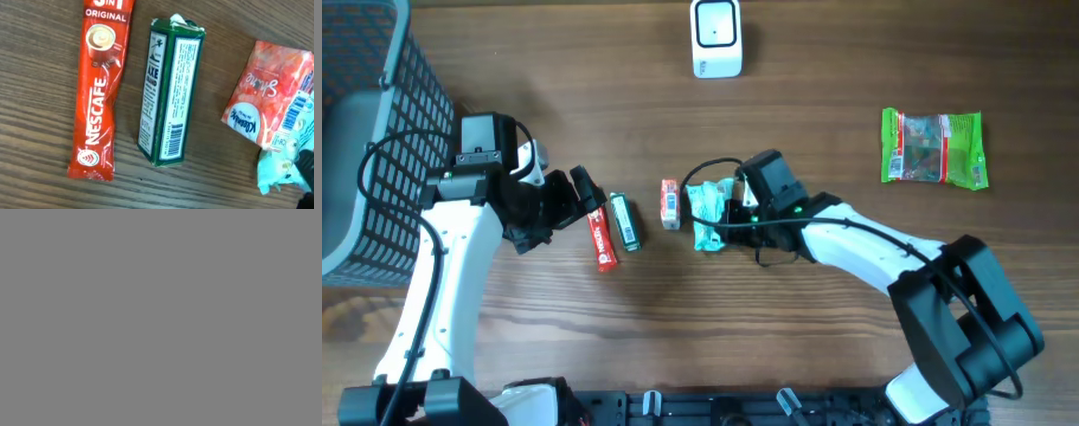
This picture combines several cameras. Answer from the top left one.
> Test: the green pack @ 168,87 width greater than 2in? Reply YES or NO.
NO.
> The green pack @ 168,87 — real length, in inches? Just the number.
4.0
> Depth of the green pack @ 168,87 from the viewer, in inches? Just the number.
7.5
